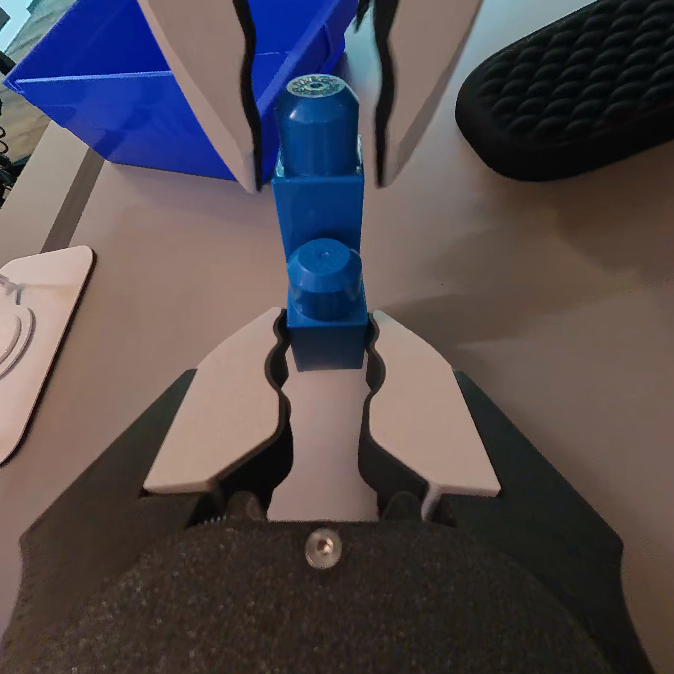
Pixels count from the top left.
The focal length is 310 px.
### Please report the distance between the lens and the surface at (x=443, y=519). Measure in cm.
6.2

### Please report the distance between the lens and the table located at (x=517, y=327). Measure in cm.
17.8

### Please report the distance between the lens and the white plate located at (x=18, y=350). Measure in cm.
28.7

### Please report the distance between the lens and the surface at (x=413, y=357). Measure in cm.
10.0

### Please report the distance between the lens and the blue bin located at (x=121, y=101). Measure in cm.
24.8

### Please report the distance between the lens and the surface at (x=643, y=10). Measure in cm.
20.9

